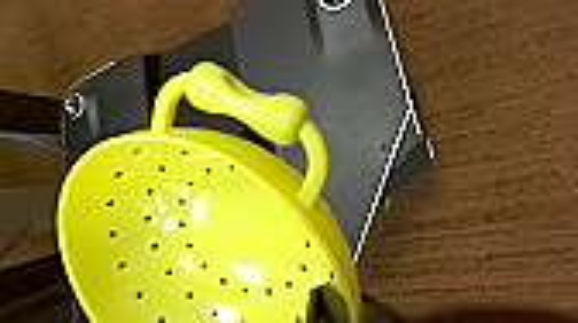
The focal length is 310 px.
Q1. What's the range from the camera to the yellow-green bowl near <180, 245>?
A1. 15.0 centimetres

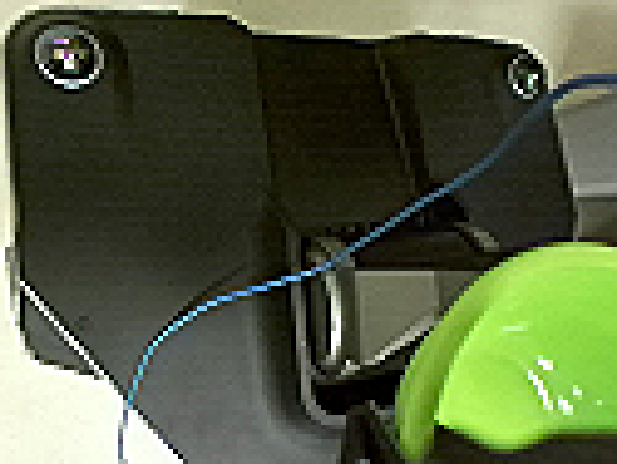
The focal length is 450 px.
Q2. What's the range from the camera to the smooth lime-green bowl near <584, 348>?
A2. 14.3 centimetres

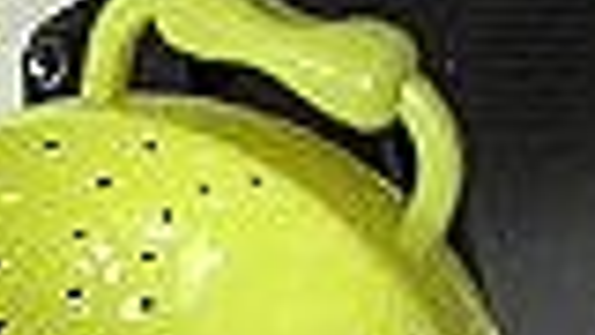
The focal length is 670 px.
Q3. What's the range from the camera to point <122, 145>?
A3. 15.1 centimetres

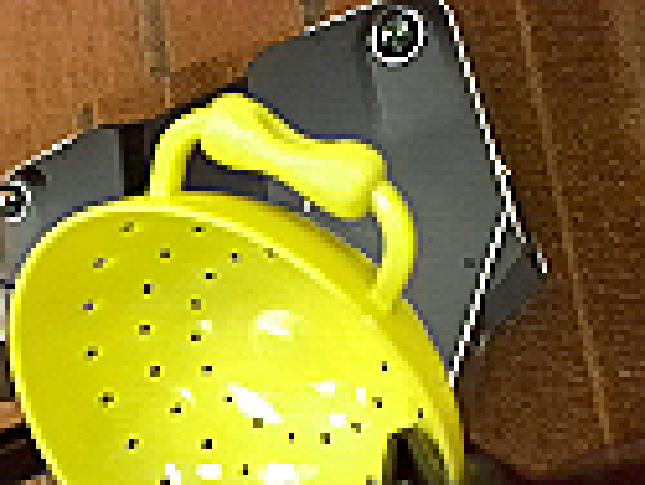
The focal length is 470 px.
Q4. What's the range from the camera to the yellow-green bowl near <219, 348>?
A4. 15.5 centimetres

